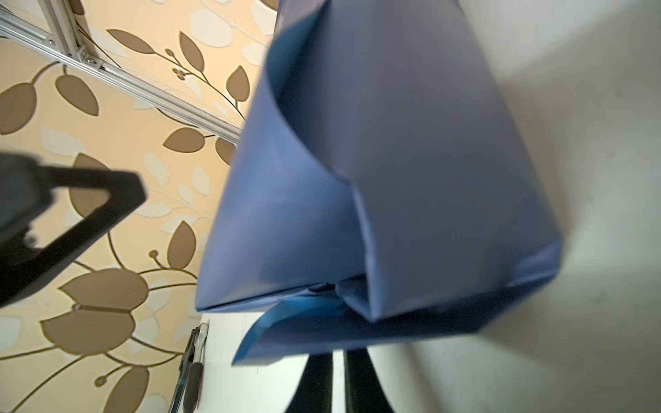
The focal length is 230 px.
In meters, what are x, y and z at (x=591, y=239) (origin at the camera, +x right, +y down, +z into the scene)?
(0.068, 0.009, 0.061)

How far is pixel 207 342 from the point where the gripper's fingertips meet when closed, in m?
0.414

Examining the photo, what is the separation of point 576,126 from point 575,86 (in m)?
0.013

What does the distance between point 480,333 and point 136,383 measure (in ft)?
2.287

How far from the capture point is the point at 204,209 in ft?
2.094

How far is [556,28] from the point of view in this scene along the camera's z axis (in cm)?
7.9

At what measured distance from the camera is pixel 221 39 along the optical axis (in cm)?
45.7

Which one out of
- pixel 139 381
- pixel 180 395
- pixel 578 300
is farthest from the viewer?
pixel 139 381

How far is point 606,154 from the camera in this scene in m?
0.061

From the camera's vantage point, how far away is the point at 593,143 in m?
0.063

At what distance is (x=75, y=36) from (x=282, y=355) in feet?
2.596

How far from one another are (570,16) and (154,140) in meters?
0.771

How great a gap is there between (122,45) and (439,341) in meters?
0.758

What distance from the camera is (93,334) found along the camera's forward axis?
18.38 inches

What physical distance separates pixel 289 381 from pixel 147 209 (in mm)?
668

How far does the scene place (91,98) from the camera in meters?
0.550

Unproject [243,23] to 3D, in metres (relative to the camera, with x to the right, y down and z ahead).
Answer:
(-0.165, -0.305, 0.421)

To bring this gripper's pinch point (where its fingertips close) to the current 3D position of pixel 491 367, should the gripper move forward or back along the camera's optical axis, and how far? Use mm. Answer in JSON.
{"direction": "back", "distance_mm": 23}

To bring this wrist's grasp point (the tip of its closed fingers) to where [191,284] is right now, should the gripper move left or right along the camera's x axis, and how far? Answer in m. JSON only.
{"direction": "left", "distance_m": 0.361}

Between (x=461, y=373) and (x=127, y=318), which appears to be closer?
(x=461, y=373)

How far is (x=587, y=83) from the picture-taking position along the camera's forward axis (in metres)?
0.068

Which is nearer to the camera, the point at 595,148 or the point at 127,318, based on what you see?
the point at 595,148

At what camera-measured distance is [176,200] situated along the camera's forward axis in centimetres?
60.6

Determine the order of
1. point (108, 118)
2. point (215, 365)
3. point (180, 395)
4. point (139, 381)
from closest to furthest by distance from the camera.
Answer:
1. point (215, 365)
2. point (180, 395)
3. point (139, 381)
4. point (108, 118)

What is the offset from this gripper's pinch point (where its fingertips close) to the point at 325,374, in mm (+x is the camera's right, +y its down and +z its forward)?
(-3, -1, -23)

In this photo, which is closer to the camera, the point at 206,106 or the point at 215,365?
the point at 215,365

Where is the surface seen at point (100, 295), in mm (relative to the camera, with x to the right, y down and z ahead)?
(-493, 181, 485)
